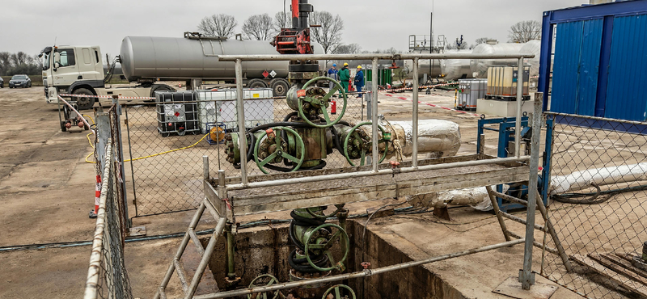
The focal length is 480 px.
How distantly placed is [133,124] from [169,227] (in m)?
11.5

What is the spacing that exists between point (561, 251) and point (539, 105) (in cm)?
141

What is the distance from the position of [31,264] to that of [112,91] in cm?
1785

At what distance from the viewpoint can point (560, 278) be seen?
443cm

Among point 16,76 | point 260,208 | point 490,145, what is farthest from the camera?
point 16,76

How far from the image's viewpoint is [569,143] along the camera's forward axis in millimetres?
11227

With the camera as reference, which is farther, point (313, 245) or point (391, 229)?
point (391, 229)

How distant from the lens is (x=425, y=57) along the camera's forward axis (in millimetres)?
3771

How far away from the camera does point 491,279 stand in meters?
4.43

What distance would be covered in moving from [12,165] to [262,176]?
8.71 meters

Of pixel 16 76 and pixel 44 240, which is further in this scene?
pixel 16 76

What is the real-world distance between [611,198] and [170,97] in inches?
448

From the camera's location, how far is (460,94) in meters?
19.0

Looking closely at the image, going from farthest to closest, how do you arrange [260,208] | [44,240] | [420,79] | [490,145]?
[420,79]
[490,145]
[44,240]
[260,208]

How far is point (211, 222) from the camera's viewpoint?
20.4 ft

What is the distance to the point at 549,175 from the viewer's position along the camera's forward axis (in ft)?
15.3

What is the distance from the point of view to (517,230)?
5.62 metres

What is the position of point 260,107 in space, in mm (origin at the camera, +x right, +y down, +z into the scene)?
(-1788, -1211, 13695)

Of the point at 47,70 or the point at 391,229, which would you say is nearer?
the point at 391,229

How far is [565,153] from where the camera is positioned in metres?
9.62

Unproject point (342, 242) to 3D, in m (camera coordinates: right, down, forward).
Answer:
(0.19, 0.94, 4.82)

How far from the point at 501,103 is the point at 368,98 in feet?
26.0

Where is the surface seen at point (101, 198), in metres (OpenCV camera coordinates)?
(-1.14, 0.25, 2.47)
